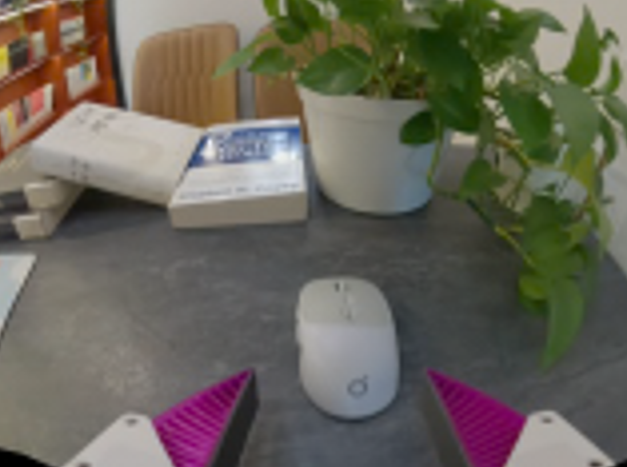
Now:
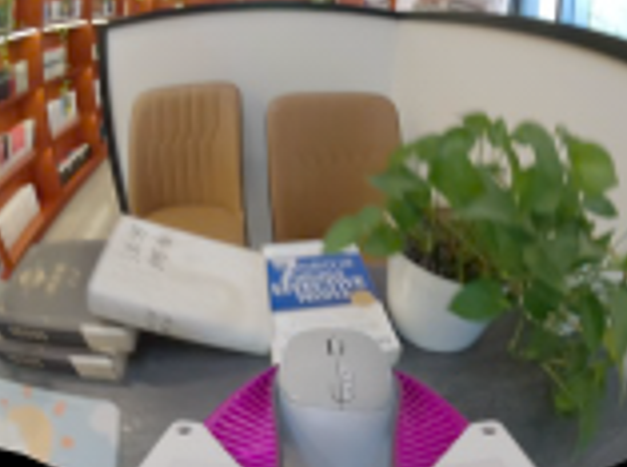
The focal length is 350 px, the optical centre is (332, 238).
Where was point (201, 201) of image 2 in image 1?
hidden
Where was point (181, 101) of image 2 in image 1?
[181, 42]
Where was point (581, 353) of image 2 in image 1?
[548, 211]
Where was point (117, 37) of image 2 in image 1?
out of view
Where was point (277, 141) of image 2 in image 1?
hidden
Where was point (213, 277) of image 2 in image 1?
[142, 139]
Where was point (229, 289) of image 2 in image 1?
[153, 148]
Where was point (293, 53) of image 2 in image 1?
out of view
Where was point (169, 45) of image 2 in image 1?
out of view
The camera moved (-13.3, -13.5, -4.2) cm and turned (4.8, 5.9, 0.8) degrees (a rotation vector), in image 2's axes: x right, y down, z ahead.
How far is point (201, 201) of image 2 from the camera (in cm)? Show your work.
In image 1: hidden, so can't triangulate
Estimated depth: about 116.6 cm
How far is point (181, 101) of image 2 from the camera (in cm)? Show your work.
In image 1: (181, 42)
Lens distortion: too large to triangulate
Estimated depth: about 102.7 cm
